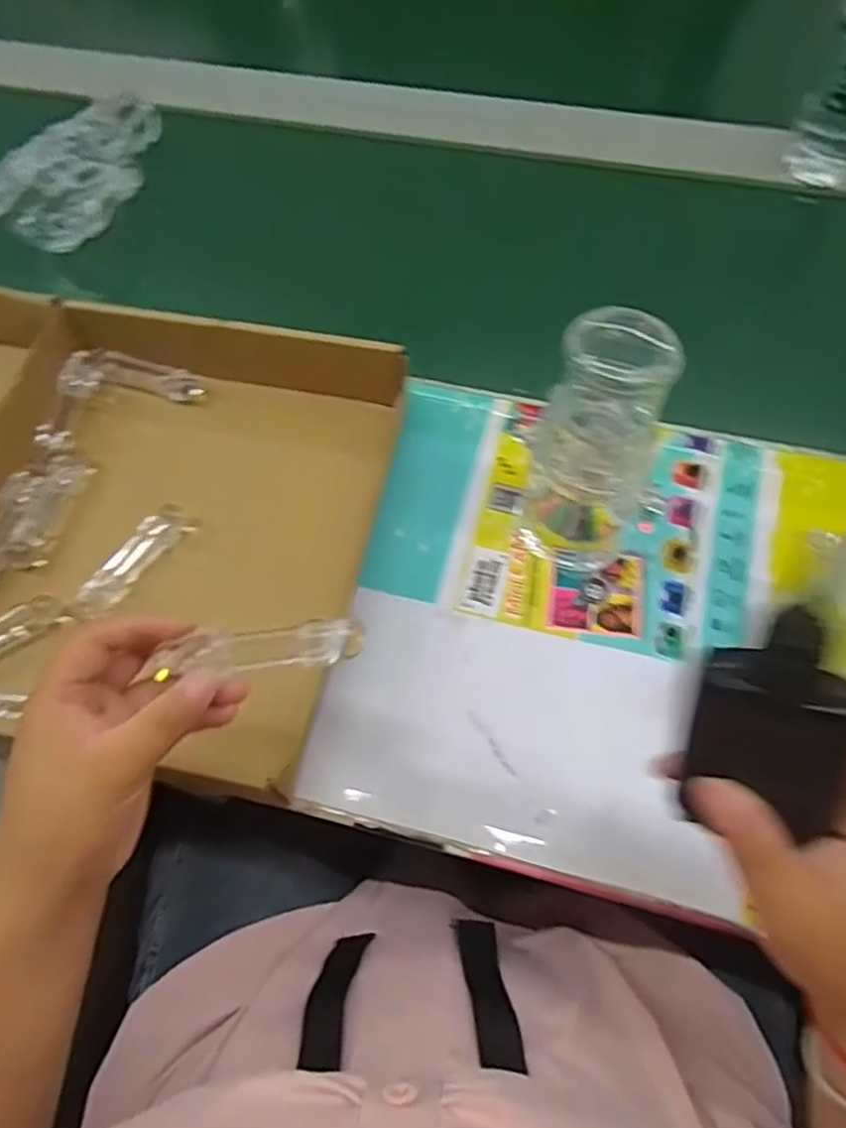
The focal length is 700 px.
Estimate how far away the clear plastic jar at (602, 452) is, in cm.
41.4
